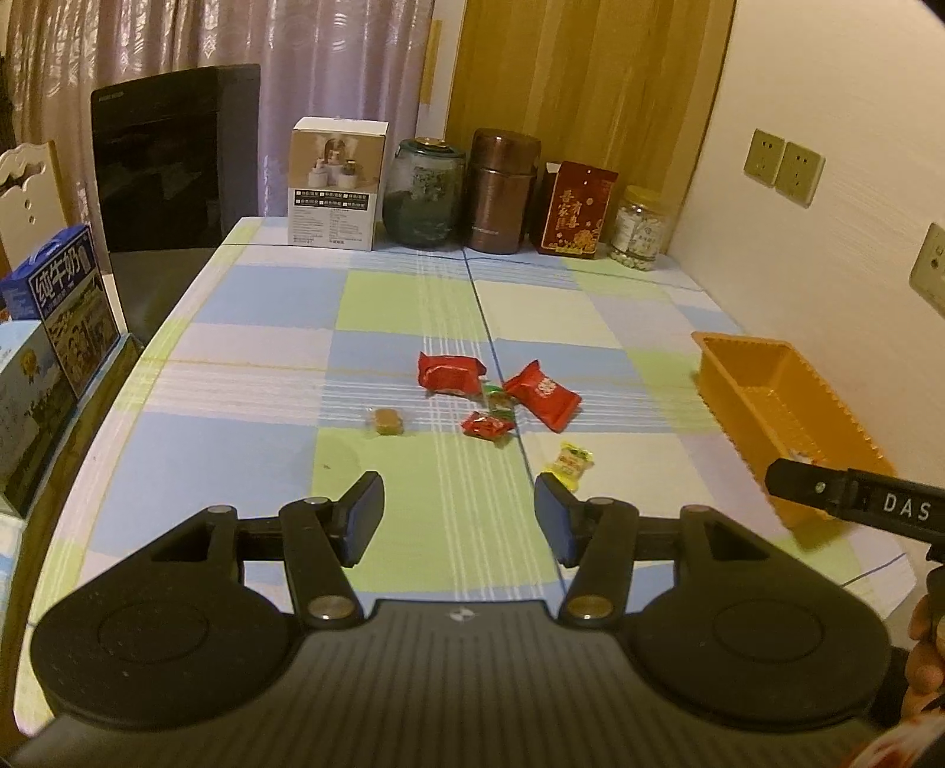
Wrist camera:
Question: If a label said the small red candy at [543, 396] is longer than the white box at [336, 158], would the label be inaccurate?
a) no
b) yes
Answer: b)

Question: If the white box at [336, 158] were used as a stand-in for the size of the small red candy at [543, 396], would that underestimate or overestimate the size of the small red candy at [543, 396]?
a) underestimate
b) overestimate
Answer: b)

